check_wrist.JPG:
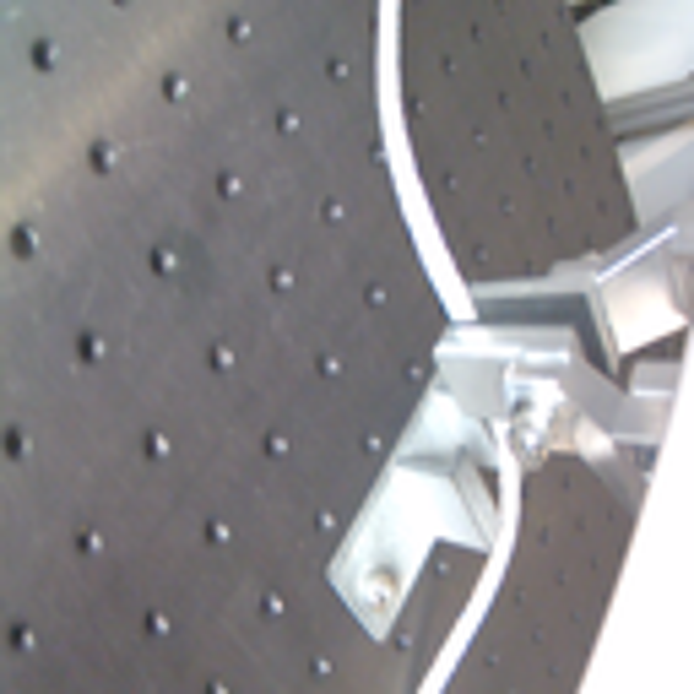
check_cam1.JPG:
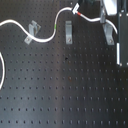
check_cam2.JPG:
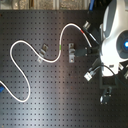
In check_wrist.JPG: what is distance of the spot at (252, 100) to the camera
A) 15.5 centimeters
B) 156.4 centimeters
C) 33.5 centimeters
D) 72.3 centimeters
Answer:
A)
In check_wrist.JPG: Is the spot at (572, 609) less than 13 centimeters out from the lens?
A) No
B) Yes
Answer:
A)
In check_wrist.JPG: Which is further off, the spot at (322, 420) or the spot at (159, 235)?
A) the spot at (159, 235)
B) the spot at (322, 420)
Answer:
B)
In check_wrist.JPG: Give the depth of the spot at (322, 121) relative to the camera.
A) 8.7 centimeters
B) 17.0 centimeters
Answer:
B)
